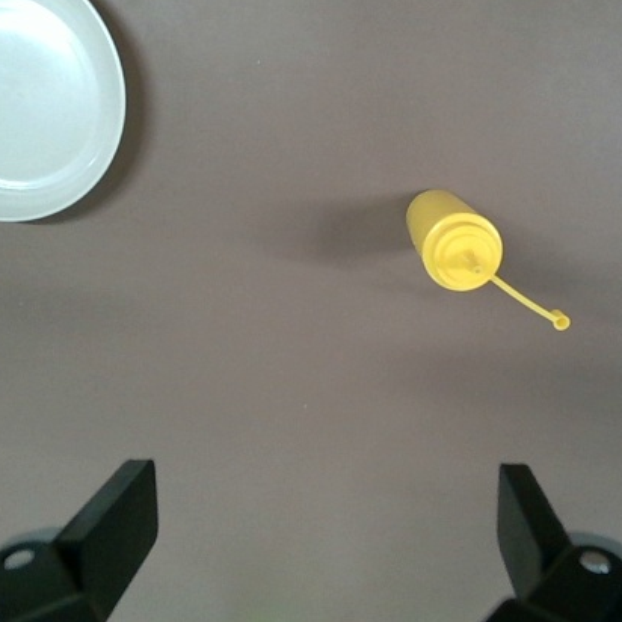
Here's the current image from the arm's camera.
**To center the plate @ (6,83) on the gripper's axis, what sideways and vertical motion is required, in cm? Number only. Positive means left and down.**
26.5, -16.4

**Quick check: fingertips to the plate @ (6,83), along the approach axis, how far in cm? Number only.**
30.2

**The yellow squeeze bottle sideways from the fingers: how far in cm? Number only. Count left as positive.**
-6.1

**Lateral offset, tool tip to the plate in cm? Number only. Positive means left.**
26.5

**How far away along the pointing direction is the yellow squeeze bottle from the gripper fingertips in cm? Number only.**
17.9

